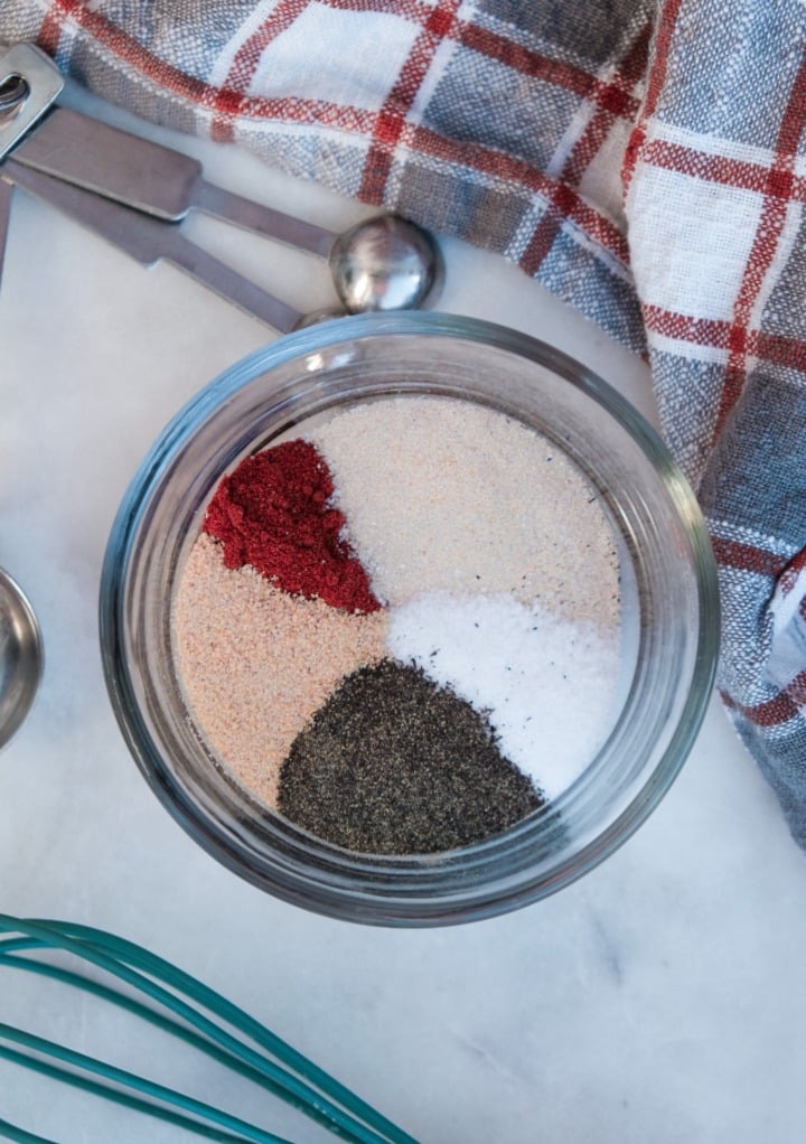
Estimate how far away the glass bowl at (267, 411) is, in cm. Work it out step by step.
Endpoints: (98, 620), (721, 620)
Actual size ≈ 12.8 cm
Size in the image = 721 - 98 = 623 px
Focal length ≈ 2730 px
Distance from the camera = focal length * actual size / size in the image = 2730 * 12.8 / 623 = 56.1 cm
